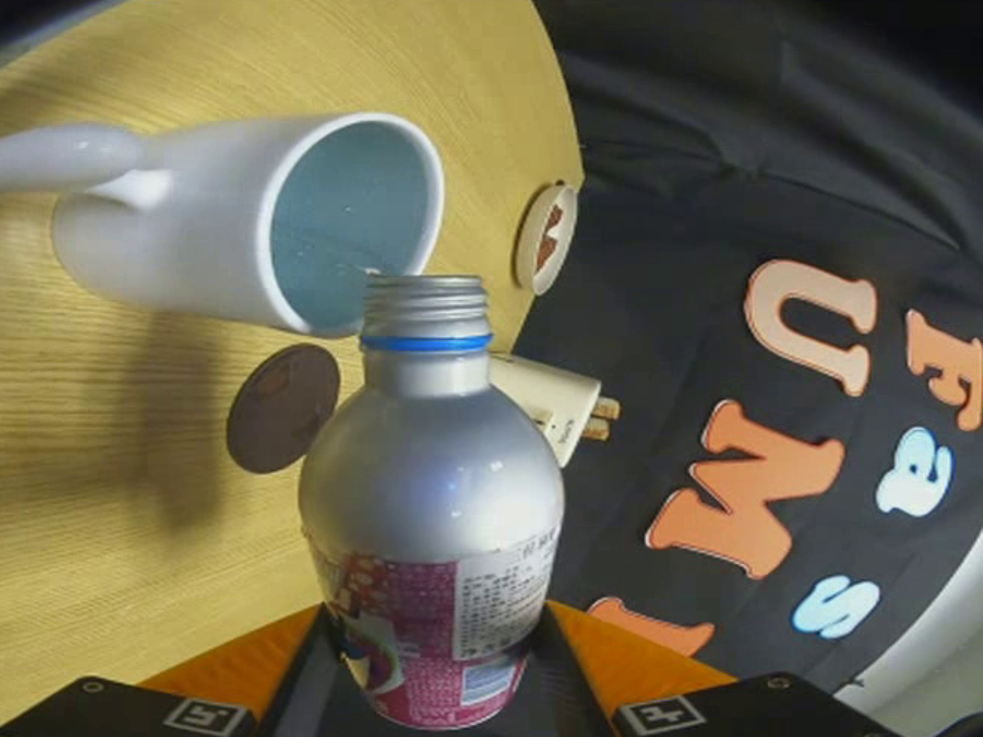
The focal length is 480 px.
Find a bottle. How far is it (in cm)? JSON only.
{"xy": [431, 509], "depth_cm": 10.0}
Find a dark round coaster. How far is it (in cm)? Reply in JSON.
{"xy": [281, 408], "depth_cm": 27.5}
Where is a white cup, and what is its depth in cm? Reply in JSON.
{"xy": [231, 224], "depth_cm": 8.8}
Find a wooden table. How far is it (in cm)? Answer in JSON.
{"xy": [23, 479], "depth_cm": 13.2}
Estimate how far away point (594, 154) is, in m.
0.781
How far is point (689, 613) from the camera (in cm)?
68.4
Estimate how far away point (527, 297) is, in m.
0.652
